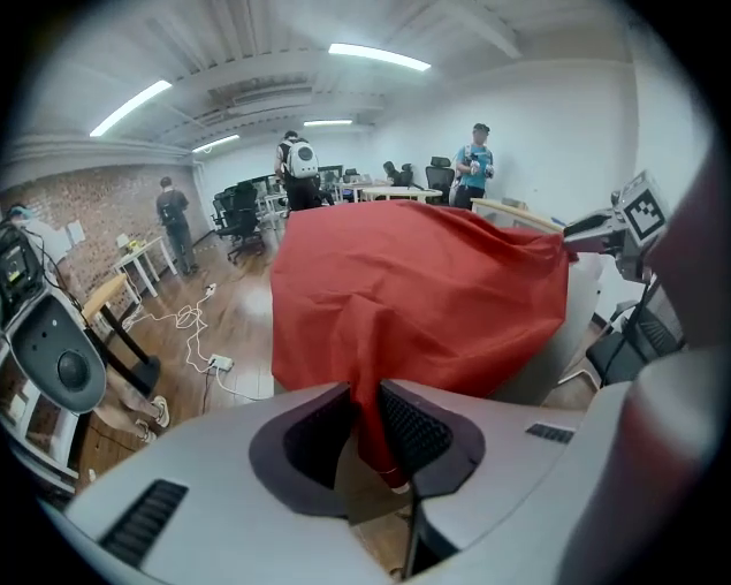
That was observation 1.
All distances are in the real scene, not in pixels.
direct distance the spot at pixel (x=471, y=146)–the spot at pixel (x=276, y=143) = 4.89 metres.
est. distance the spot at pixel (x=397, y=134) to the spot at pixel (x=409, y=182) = 1.32 metres.
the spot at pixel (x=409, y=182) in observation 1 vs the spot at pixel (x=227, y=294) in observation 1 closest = The spot at pixel (x=227, y=294) in observation 1.
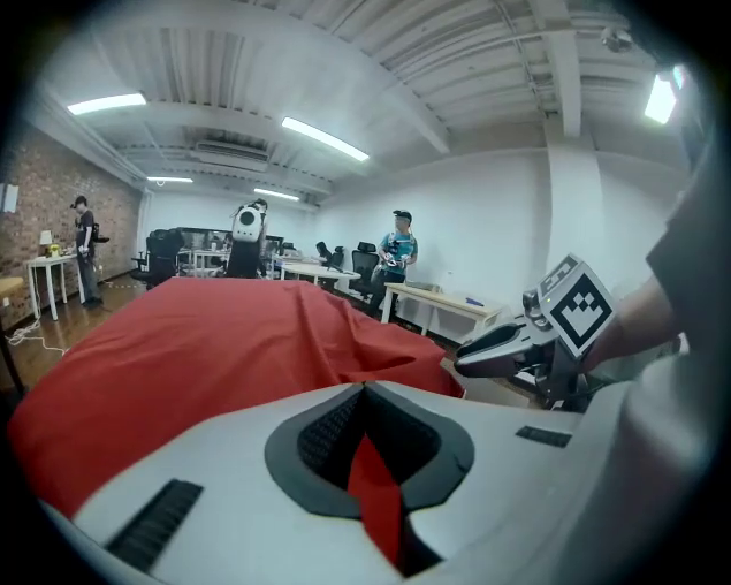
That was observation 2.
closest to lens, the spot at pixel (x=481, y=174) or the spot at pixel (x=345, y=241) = The spot at pixel (x=481, y=174).
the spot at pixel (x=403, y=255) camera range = 2.14 metres.
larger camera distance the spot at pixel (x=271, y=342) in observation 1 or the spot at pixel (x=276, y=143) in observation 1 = The spot at pixel (x=276, y=143) in observation 1.
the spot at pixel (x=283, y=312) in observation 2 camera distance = 0.52 metres.
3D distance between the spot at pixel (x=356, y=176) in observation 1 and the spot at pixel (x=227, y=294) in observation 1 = 3.58 metres.
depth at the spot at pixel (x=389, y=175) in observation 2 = 2.82 metres.
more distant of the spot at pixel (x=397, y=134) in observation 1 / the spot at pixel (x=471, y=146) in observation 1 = The spot at pixel (x=397, y=134) in observation 1.
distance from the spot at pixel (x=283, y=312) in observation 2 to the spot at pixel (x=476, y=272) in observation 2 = 2.11 metres.
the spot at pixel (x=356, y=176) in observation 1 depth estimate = 3.57 metres.
